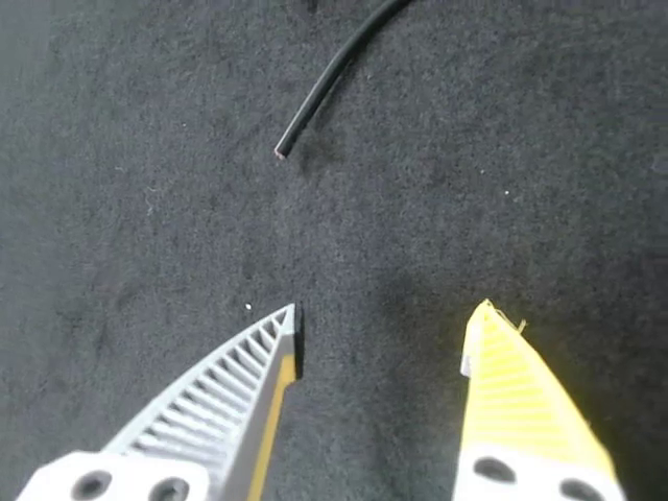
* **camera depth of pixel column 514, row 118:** 0.140 metres
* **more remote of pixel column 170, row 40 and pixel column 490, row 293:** pixel column 170, row 40
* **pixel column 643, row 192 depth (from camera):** 0.123 metres
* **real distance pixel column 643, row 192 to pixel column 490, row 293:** 0.046 metres
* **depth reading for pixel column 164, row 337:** 0.183 metres
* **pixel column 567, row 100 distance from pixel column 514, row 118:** 0.014 metres
